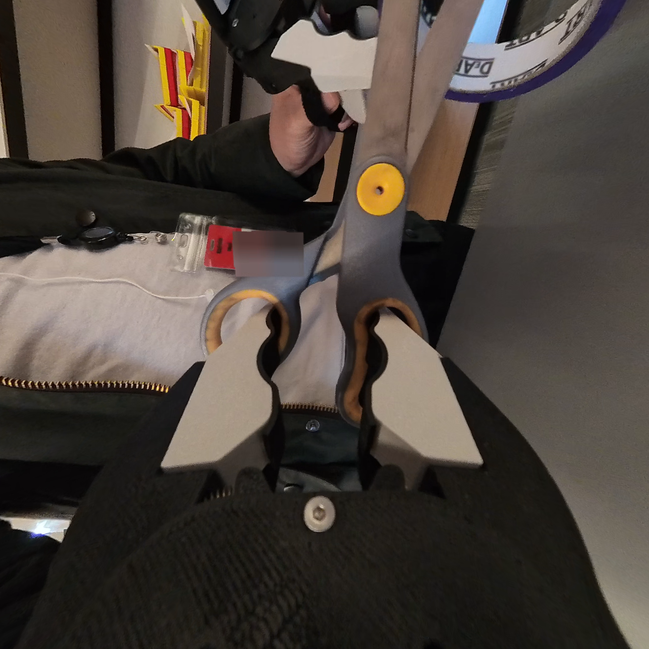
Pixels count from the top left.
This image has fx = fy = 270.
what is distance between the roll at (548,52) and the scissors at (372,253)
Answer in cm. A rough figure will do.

14

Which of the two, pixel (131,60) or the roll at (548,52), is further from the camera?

pixel (131,60)

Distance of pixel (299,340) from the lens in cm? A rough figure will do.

29

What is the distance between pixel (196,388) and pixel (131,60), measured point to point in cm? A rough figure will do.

223

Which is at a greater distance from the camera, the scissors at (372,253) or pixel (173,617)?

scissors at (372,253)

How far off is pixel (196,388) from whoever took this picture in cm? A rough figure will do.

8

